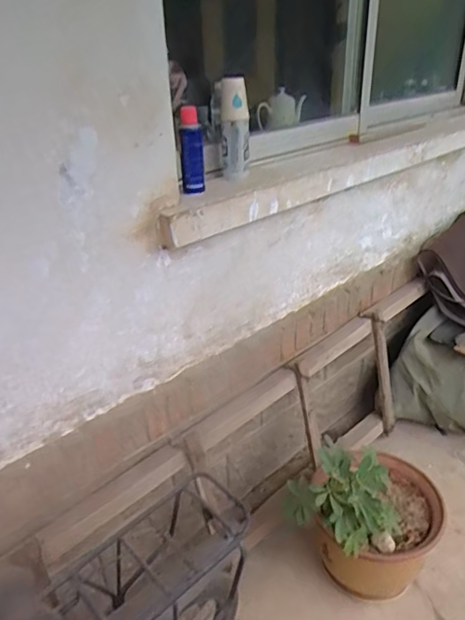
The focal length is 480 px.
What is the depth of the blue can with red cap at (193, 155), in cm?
108.0
